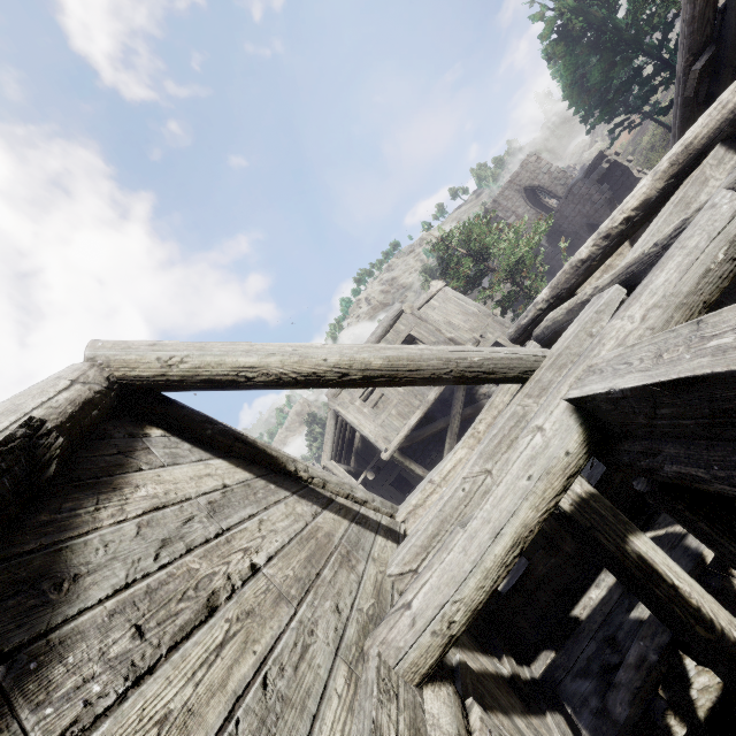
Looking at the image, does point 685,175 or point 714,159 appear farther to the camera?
point 685,175

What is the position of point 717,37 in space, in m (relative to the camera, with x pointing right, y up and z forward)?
(5.47, 5.18, 5.77)

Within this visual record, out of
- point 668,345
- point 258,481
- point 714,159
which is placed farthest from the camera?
point 714,159

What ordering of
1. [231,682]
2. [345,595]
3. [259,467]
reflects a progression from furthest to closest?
[259,467], [345,595], [231,682]

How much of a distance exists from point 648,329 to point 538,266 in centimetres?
1985

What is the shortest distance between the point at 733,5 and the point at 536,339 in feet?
18.0

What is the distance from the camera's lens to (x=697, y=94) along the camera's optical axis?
6.40 m

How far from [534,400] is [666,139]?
33.6m

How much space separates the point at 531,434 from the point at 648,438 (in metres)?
0.66

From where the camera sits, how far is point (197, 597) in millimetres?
1931

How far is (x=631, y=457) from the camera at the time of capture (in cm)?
237

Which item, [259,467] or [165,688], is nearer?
[165,688]

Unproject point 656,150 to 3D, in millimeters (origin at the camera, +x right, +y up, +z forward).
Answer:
(21980, 16628, 28078)

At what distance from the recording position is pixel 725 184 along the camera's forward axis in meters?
2.79

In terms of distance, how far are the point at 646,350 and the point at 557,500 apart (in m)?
1.13

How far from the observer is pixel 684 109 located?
6.61m

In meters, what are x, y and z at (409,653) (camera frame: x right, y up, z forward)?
(0.27, -1.82, 2.34)

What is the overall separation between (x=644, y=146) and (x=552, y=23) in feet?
62.4

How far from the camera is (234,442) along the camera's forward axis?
12.8 feet

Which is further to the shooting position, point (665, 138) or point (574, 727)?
point (665, 138)

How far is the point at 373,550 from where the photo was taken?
427 cm

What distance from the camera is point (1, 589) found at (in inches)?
53.2

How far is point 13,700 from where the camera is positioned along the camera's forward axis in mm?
1114
